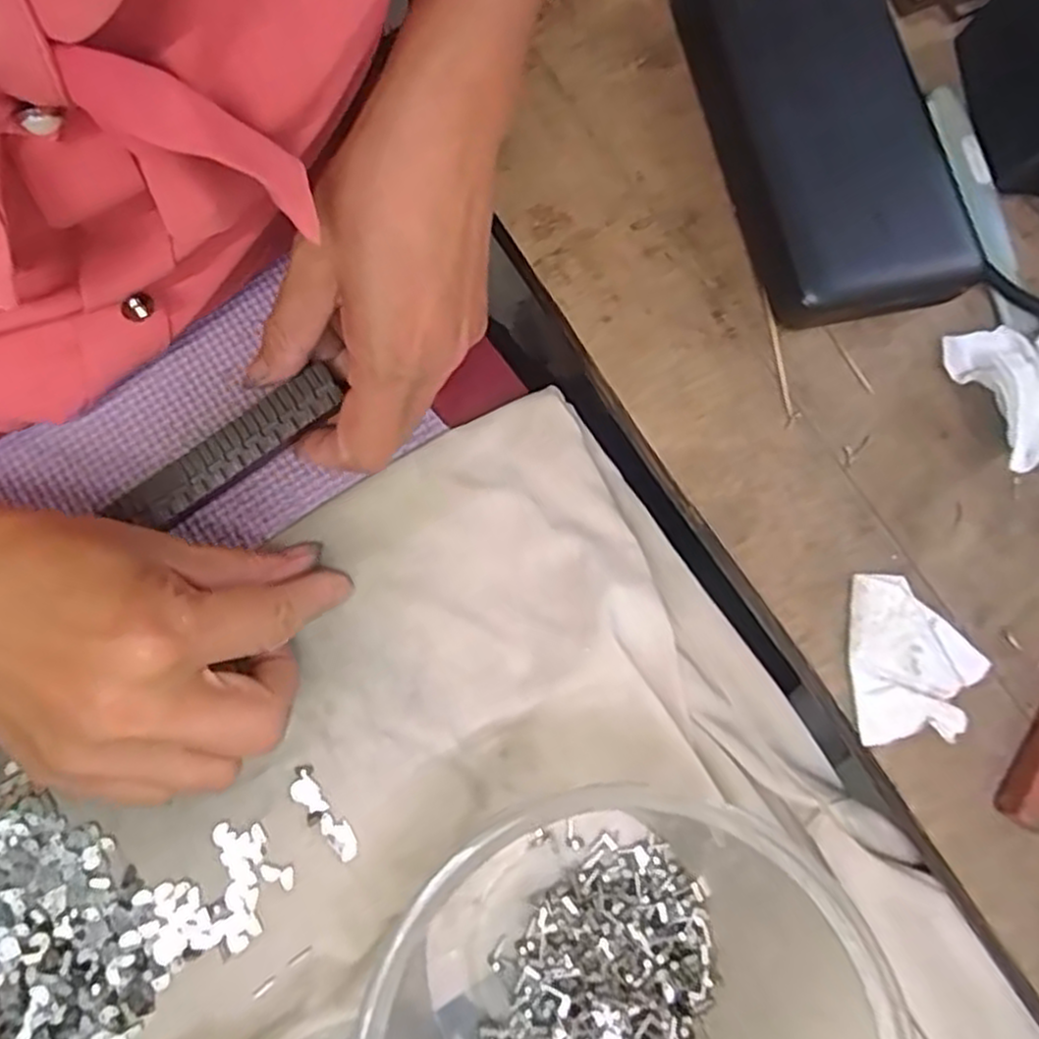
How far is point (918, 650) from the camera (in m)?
0.253
